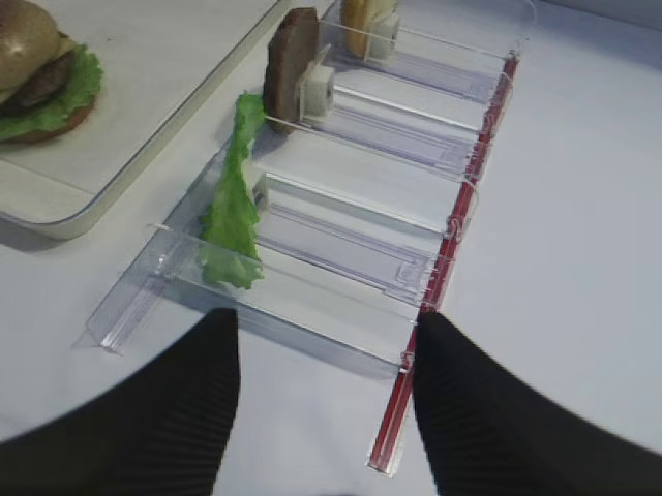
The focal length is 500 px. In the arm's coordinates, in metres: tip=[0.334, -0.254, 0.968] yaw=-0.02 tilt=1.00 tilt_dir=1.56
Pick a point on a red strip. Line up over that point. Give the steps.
Red strip: pixel (385, 446)
Going straight down, the gripper lands at: (335, 475)
Gap right in the picture: about 0.027 m
Gap up in the picture: about 0.014 m
Picture right, in the arm's axes = (cos(yaw), sin(yaw)) = (cos(-0.02), sin(-0.02)) = (1.000, -0.020)
Picture up, in the arm's axes = (-sin(yaw), cos(yaw)) = (0.020, 1.000)
Move = gap right * picture right + gap up * picture up = 0.027 * (1.000, -0.020) + 0.014 * (0.020, 1.000) = (0.027, 0.013) m
New position = tip + move = (0.334, -0.254) + (0.027, 0.013) = (0.361, -0.241) m
Distance to move = sqrt(0.027^2 + 0.013^2) = 0.030 m
Lined up already (within 0.02 m)? 0.030 >= 0.02, so no
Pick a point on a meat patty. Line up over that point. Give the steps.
Meat patty: pixel (47, 83)
Going straight down, the gripper lands at: (335, 475)
Gap right in the picture: about -0.206 m
Gap up in the picture: about 0.251 m
Picture right, in the arm's axes = (cos(yaw), sin(yaw)) = (cos(-0.02), sin(-0.02)) = (1.000, -0.020)
Picture up, in the arm's axes = (-sin(yaw), cos(yaw)) = (0.020, 1.000)
Move = gap right * picture right + gap up * picture up = -0.206 * (1.000, -0.020) + 0.251 * (0.020, 1.000) = (-0.201, 0.255) m
New position = tip + move = (0.334, -0.254) + (-0.201, 0.255) = (0.133, 0.001) m
Distance to move = sqrt((-0.201)^2 + 0.255^2) = 0.325 m
Lined up already (within 0.02 m)? 0.325 >= 0.02, so no
